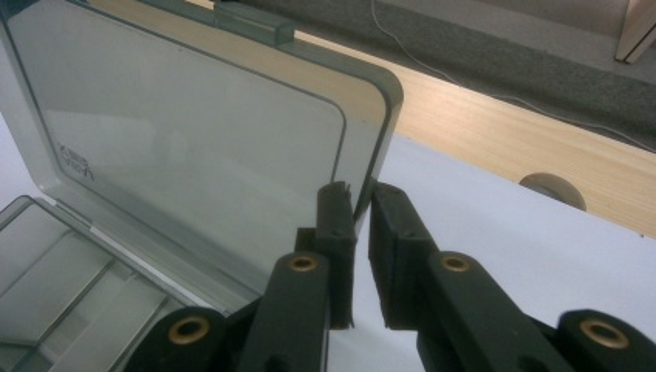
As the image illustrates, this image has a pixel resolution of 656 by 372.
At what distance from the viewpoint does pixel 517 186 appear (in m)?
0.238

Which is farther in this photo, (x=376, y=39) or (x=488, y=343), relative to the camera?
(x=376, y=39)

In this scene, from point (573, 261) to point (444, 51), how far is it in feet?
4.148

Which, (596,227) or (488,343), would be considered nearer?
(488,343)

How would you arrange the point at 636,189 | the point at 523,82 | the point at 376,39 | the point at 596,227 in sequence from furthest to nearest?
1. the point at 376,39
2. the point at 523,82
3. the point at 636,189
4. the point at 596,227

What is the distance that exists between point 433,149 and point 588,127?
116.3 cm

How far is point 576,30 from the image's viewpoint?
1.333m

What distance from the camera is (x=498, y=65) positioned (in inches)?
49.39

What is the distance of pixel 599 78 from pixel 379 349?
1470 millimetres

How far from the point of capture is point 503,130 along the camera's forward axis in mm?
289

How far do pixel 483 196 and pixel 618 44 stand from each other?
1.555 m

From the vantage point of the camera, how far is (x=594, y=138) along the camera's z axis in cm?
28.3

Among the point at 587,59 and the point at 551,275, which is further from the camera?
the point at 587,59

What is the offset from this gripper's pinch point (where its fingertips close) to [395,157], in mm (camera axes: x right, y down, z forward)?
(42, -28, 142)

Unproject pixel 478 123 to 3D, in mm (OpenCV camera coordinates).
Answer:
(133, -55, 295)

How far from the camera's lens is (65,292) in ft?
0.678

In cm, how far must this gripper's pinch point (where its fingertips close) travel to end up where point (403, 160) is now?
15.1

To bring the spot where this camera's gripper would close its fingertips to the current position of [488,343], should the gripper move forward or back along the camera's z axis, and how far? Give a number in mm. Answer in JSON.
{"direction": "back", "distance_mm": 63}

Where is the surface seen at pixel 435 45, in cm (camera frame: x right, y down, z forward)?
(42.6, -55.1, 132.1)

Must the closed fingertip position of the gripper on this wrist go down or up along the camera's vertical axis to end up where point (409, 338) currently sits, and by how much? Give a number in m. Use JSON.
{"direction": "down", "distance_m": 0.081}

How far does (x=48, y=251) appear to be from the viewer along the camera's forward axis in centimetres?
20.8

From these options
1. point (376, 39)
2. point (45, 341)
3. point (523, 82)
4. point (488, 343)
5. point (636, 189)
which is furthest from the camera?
point (376, 39)

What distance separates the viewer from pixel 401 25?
138.8cm

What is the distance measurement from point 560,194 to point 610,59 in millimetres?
1404

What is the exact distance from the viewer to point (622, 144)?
0.279 metres

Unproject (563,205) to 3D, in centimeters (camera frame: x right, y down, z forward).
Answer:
(16.2, 1.3, 22.9)
